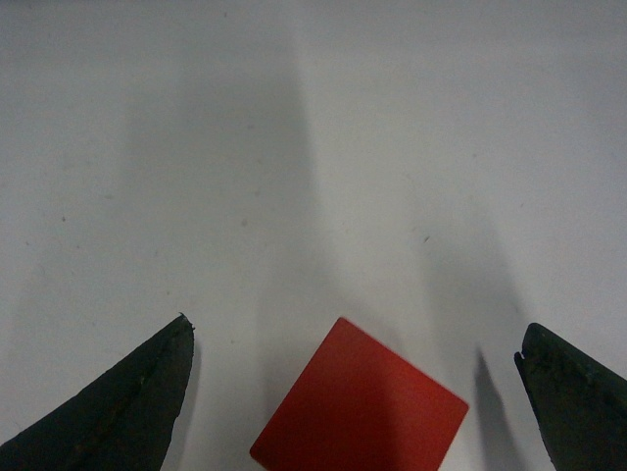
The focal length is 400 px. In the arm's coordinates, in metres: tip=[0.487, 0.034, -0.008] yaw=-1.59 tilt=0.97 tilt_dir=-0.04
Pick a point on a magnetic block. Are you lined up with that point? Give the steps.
Magnetic block: pixel (360, 411)
Where the gripper would land if lowered vertically: (356, 334)
Gap right in the image ~ -0.001 m
Gap up in the image ~ -0.018 m
Image right, in the arm's axes = (cos(yaw), sin(yaw)) = (cos(-1.59), sin(-1.59)) = (-0.019, -1.000)
Image up, in the arm's axes = (-sin(yaw), cos(yaw)) = (1.000, -0.019)
Move = gap right * image right + gap up * image up = -0.001 * (-0.019, -1.000) + (-0.018) * (1.000, -0.019) = (-0.018, 0.001) m
Target = tip + move = (0.487, 0.034) + (-0.018, 0.001) = (0.469, 0.035) m
Distance to move = sqrt((-0.018)**2 + 0.001**2) = 0.018 m
Lined up (within 0.02 m)? 0.018 < 0.02, so yes
